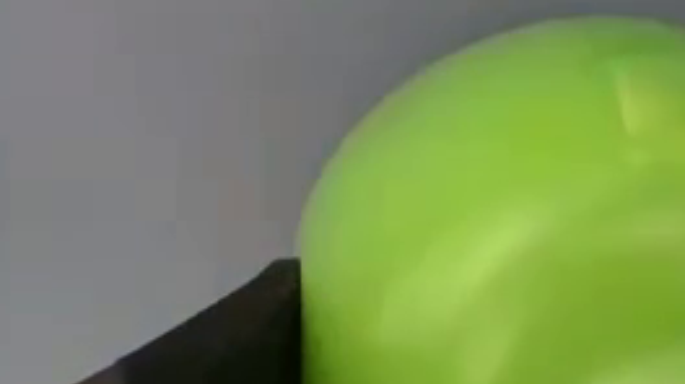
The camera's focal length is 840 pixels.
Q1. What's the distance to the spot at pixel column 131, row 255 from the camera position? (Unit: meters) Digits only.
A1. 0.157

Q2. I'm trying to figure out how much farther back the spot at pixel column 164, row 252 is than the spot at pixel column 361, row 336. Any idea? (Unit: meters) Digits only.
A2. 0.074

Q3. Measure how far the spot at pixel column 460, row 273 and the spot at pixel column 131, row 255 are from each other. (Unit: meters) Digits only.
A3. 0.095

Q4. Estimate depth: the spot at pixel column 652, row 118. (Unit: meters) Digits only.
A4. 0.074

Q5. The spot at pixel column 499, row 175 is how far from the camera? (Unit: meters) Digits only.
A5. 0.076

